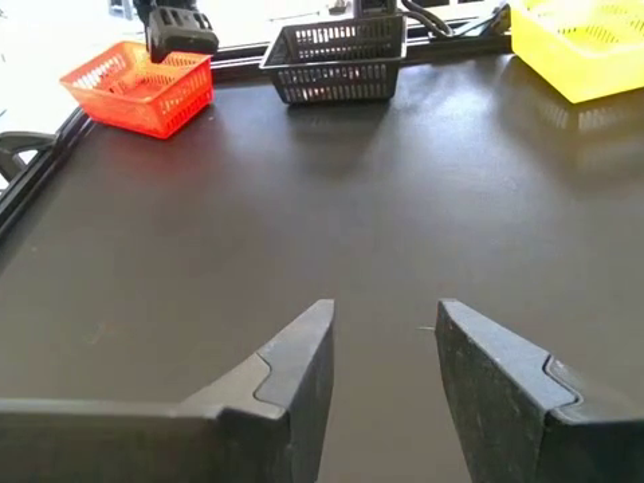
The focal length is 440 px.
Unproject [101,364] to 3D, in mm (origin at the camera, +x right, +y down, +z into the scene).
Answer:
(-151, 84, 298)

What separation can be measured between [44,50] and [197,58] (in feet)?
10.798

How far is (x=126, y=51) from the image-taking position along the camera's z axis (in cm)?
57.3

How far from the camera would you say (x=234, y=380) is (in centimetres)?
6.7

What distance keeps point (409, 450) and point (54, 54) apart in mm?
3673

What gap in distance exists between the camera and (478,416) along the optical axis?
0.251ft

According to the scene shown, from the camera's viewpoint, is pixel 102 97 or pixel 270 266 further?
pixel 102 97

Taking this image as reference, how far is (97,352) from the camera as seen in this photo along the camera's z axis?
30.6cm

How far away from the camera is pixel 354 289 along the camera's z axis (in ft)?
1.018

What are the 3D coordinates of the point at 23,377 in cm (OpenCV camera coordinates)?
(-20.5, 9.4, 30.0)

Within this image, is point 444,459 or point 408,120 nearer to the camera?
point 444,459

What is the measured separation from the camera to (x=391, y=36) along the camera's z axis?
52.3 centimetres

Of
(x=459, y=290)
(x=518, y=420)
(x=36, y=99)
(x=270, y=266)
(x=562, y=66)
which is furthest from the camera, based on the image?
(x=36, y=99)

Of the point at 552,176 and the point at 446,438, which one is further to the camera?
the point at 552,176

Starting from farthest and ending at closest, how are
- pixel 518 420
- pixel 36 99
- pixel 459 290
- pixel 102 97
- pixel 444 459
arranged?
pixel 36 99
pixel 102 97
pixel 459 290
pixel 444 459
pixel 518 420

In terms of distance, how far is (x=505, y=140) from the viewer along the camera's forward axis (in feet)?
1.321

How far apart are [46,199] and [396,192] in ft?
1.160

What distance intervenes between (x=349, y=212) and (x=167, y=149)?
0.235m

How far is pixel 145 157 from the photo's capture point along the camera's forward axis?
1.554ft

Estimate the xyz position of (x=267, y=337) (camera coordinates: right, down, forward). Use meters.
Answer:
(-0.036, 0.065, 0.293)

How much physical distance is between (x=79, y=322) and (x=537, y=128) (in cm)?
43.0

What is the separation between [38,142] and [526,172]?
0.507 m

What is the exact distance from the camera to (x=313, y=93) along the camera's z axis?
19.01 inches
